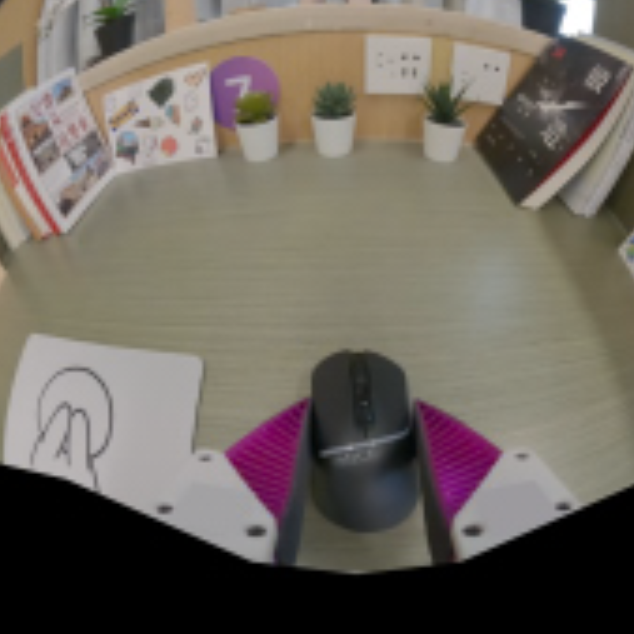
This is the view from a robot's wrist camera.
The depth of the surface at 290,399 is 23.9cm.
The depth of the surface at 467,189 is 37.7cm.
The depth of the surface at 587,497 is 15.3cm.
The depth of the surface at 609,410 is 18.8cm.
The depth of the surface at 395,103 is 41.5cm.
